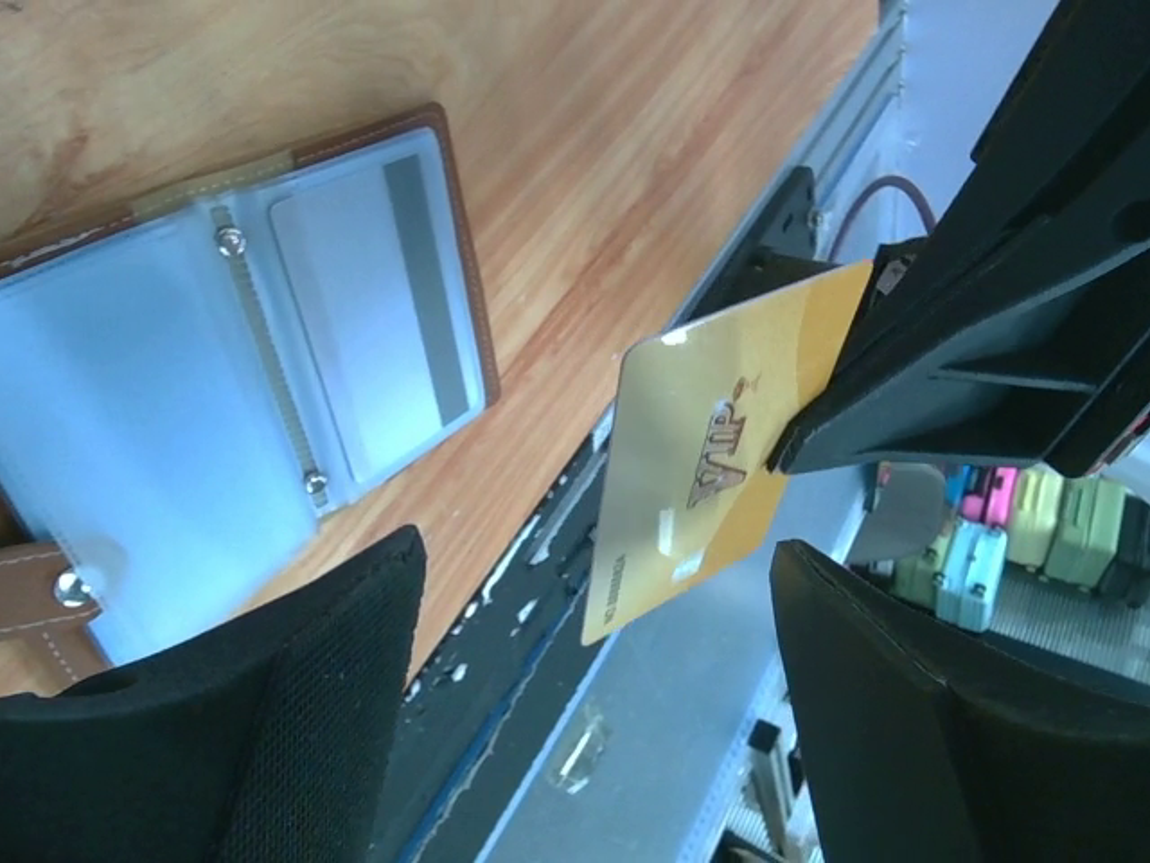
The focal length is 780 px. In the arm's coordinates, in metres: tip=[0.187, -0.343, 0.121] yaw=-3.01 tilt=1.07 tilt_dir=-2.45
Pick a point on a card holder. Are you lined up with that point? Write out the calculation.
Card holder: pixel (159, 385)
Where the gripper would land if it went straight down: (599, 536)
Error right in the image ~ -0.027 m
Error up in the image ~ 0.018 m
Image right, in the arm's axes = (cos(yaw), sin(yaw)) = (cos(-3.01), sin(-3.01)) = (-0.991, -0.131)
Image up, in the arm's axes = (-sin(yaw), cos(yaw)) = (0.131, -0.991)
Move = error right * image right + error up * image up = -0.027 * (-0.991, -0.131) + 0.018 * (0.131, -0.991) = (0.029, -0.014) m
Goal = tip + move = (0.187, -0.343) + (0.029, -0.014) = (0.216, -0.357) m
Length of the move = sqrt(0.029**2 + (-0.014)**2) = 0.032 m
Lined up (within 0.02 m)? 0.032 >= 0.02, so no
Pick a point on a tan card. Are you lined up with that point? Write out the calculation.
Tan card: pixel (725, 376)
Where the gripper would land if it went straight down: (599, 536)
Error right in the image ~ 0.011 m
Error up in the image ~ 0.032 m
Image right, in the arm's axes = (cos(yaw), sin(yaw)) = (cos(-3.01), sin(-3.01)) = (-0.991, -0.131)
Image up, in the arm's axes = (-sin(yaw), cos(yaw)) = (0.131, -0.991)
Move = error right * image right + error up * image up = 0.011 * (-0.991, -0.131) + 0.032 * (0.131, -0.991) = (-0.007, -0.033) m
Goal = tip + move = (0.187, -0.343) + (-0.007, -0.033) = (0.180, -0.376) m
Length of the move = sqrt((-0.007)**2 + (-0.033)**2) = 0.034 m
Lined up (within 0.02 m)? 0.034 >= 0.02, so no
